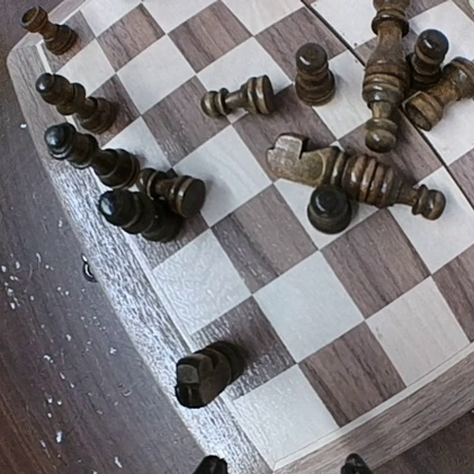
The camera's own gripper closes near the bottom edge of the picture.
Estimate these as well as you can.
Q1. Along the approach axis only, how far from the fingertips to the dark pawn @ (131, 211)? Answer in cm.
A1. About 4.7 centimeters.

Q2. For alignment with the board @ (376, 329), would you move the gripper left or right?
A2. Right.

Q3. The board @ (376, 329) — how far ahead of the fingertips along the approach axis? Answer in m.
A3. About 0.052 meters.

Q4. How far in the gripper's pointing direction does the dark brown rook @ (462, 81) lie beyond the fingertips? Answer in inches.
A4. About 2.9 inches.

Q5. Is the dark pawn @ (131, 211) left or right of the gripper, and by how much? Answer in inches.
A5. Left 1.8 inches.

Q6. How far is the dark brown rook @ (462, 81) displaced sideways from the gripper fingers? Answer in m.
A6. Right 0.066 meters.

